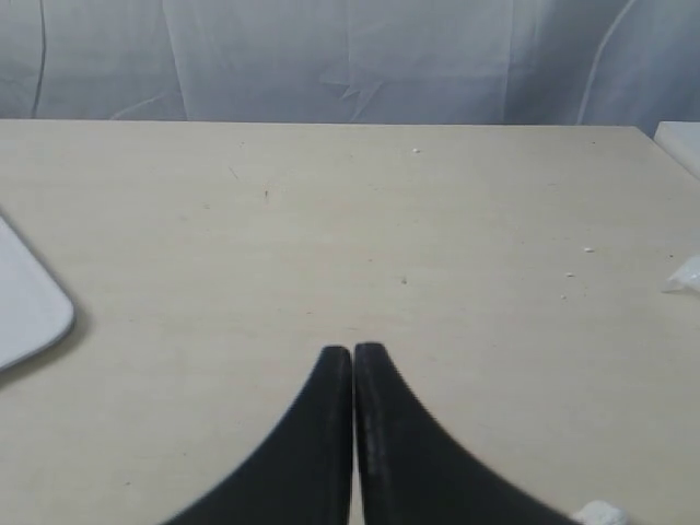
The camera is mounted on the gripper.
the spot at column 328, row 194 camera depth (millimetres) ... 516
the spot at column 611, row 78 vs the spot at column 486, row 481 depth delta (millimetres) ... 633
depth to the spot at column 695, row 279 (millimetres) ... 412
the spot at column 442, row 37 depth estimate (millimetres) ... 679
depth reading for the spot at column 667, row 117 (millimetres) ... 725
